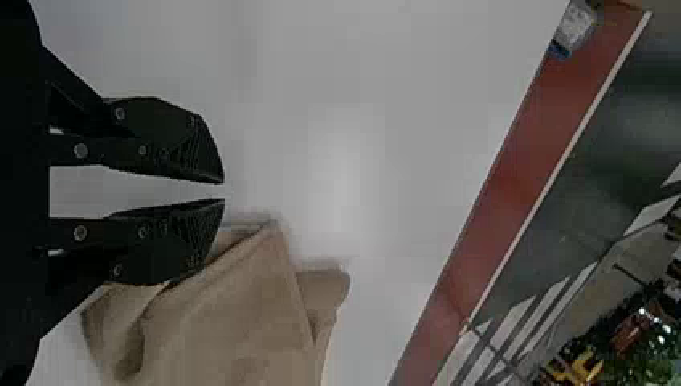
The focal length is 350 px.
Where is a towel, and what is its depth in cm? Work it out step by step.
Pixel: (230, 325)
Edge pixels: (92, 304), (339, 304)
Apparent span = 339 - 92 = 247 px
Actual span ≈ 25.2 cm
Depth = focal length × actual span / apparent span = 350 × 25.2 / 247 = 35.7 cm
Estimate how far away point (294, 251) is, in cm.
37.6
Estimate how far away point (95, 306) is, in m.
0.28
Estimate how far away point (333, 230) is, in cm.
39.0
